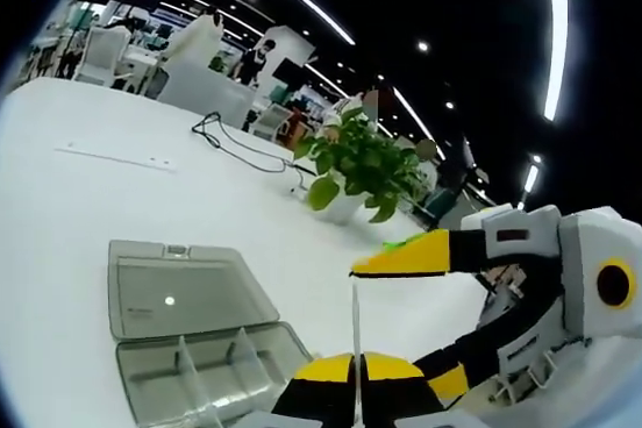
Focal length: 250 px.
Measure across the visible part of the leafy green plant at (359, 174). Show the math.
Real span ~ 25.9 cm
Edges: (337, 138), (388, 219)
Apparent span = sqrt((388 - 337)**2 + (219 - 138)**2) = 96 px
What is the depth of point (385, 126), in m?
5.15
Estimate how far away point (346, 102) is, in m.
1.39
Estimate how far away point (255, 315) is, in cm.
22.3
